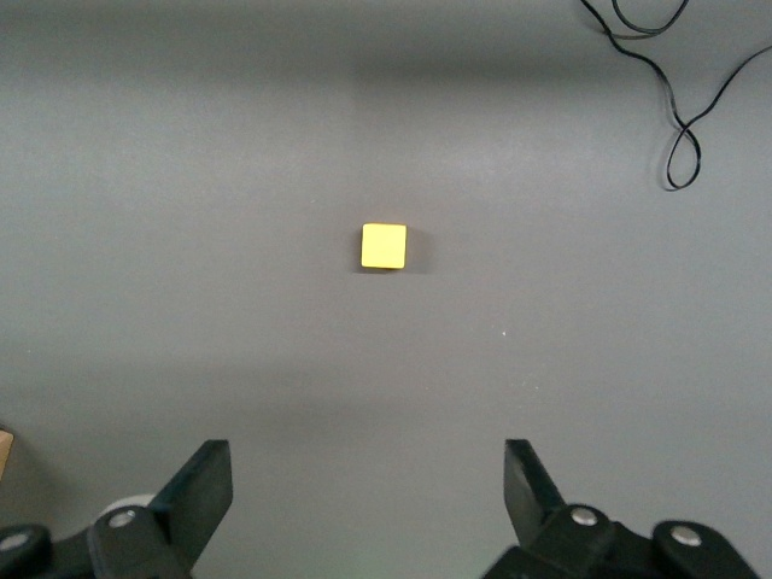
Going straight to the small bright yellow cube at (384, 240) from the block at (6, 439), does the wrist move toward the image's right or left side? right
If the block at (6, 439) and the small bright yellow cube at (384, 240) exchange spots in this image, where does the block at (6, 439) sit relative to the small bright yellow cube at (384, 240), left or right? right
